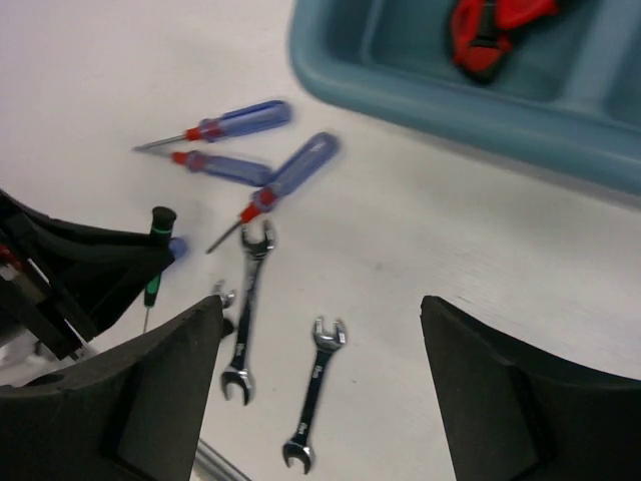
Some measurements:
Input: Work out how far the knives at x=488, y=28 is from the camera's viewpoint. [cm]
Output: 20.7 cm
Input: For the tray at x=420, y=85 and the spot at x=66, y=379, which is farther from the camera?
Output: The tray at x=420, y=85
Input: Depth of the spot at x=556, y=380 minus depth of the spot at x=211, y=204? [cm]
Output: -28.7 cm
